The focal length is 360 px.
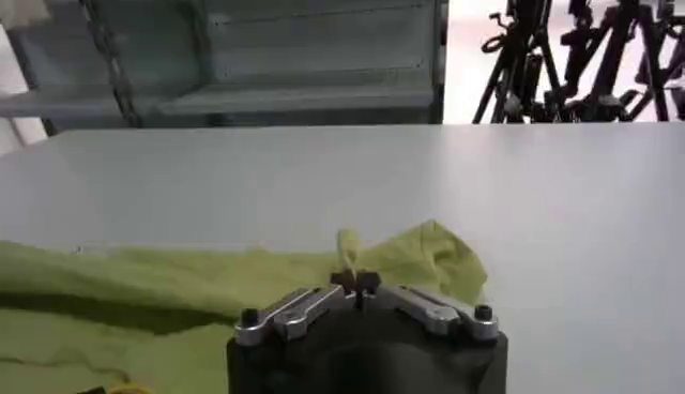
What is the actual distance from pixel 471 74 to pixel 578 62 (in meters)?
0.38

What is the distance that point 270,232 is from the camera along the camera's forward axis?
1.088 ft

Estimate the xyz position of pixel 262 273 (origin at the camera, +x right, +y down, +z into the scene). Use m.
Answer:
(-0.066, 0.054, 0.277)

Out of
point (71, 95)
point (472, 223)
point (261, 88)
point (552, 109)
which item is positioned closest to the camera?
point (472, 223)

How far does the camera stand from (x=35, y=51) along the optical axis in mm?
1593

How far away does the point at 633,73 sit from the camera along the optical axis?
3.593 ft

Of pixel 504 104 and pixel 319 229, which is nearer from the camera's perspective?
pixel 319 229

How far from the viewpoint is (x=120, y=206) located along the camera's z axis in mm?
409

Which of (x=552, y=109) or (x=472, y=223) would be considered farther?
(x=552, y=109)

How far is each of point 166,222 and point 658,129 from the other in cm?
63.4

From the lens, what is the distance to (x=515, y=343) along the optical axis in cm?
20.7

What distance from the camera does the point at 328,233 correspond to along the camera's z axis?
32.4cm

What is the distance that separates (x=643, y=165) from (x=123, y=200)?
0.60m

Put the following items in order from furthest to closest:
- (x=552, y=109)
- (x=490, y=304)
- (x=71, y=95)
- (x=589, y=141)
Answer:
(x=71, y=95) → (x=552, y=109) → (x=589, y=141) → (x=490, y=304)

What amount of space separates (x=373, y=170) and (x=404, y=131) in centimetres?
15.0

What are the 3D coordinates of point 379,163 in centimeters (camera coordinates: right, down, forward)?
(4.1, -5.2, 45.2)

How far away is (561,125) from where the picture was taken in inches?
20.30

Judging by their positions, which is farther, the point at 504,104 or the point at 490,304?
the point at 504,104

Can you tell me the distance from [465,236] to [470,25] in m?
1.17

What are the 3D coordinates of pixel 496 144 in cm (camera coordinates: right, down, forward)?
(20.2, -8.1, 47.9)

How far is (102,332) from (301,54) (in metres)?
1.30

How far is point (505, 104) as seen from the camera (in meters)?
1.04

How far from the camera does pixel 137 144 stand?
618mm
